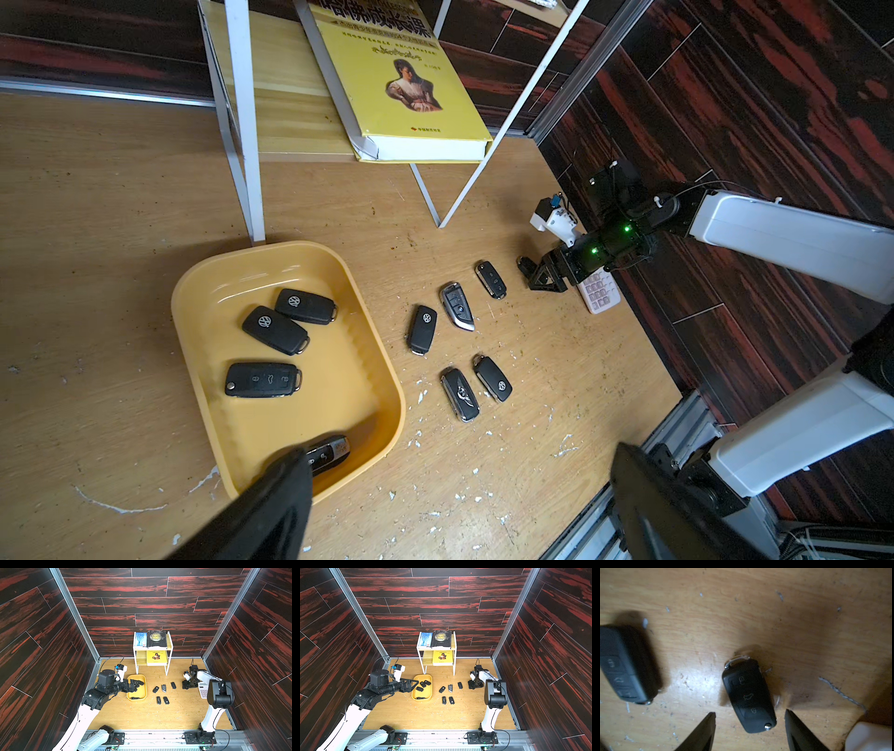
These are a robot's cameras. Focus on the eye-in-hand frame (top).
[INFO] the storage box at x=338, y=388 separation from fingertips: 12.9 inches
